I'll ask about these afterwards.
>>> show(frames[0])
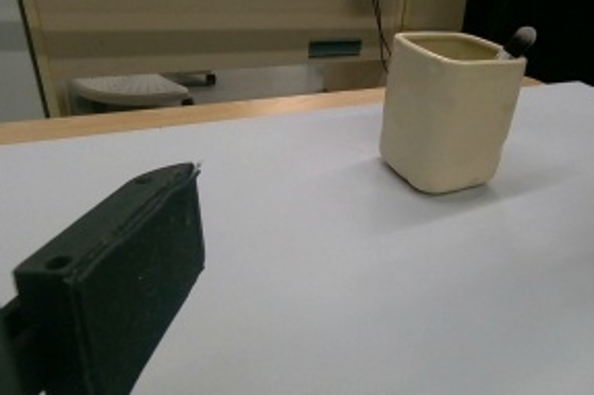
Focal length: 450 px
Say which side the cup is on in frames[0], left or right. Right.
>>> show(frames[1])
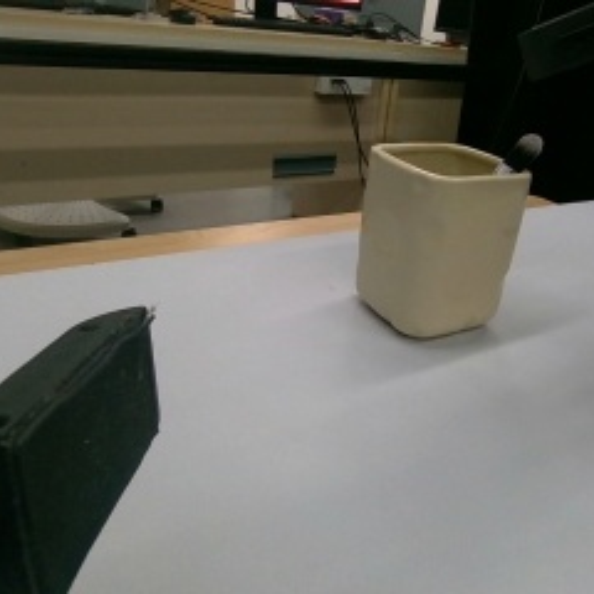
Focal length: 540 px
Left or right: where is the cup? Right.
